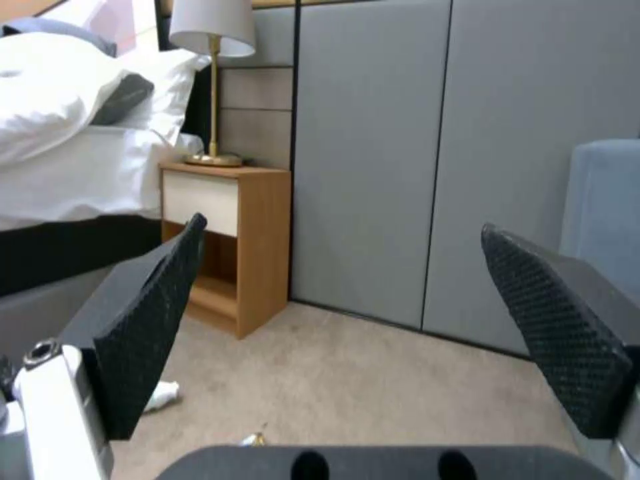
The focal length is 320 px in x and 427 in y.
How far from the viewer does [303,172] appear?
1.309 m

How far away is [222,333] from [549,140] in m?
1.167

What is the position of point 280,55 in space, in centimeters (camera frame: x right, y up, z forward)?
(-15.2, 55.3, 127.4)

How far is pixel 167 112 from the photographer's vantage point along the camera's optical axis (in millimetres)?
1231

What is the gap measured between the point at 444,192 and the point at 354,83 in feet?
1.446

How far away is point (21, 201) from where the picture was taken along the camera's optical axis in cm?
79.7

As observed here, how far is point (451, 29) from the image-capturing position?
3.477 feet

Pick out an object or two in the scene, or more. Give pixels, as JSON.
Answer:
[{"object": "nightstand", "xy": [231, 239]}]

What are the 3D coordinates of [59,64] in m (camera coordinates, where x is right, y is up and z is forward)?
(-0.732, 0.378, 0.905)

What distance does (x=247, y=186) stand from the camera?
1.055 m

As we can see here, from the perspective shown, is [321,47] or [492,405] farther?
[321,47]

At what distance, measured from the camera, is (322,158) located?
1273 mm

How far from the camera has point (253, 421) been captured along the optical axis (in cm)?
77.1

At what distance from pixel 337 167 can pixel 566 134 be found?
2.450ft

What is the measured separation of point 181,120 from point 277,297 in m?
0.644

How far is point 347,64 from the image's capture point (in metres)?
1.193

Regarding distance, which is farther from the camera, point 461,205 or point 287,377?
point 461,205

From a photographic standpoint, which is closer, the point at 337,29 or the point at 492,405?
the point at 492,405
